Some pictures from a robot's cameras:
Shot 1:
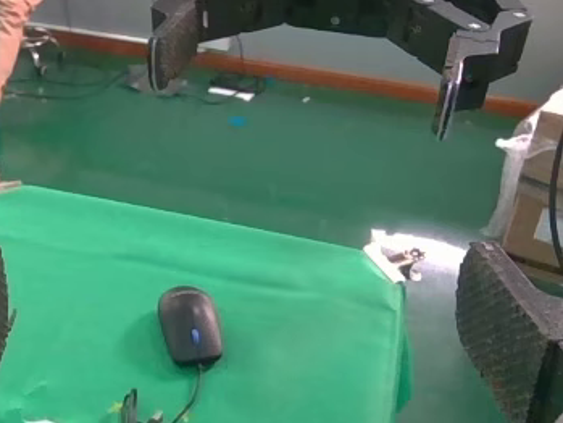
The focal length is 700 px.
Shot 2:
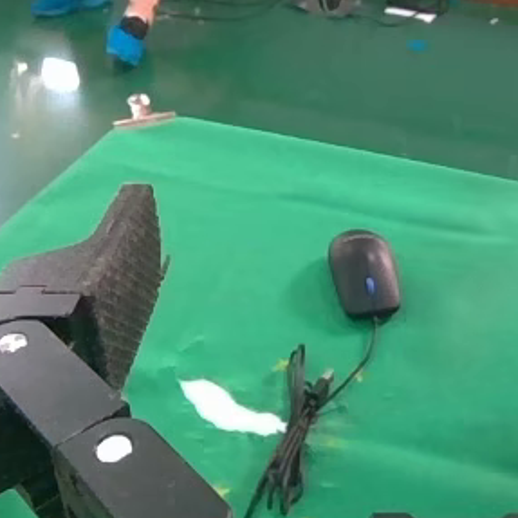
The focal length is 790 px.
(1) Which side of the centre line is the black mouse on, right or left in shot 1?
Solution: Left.
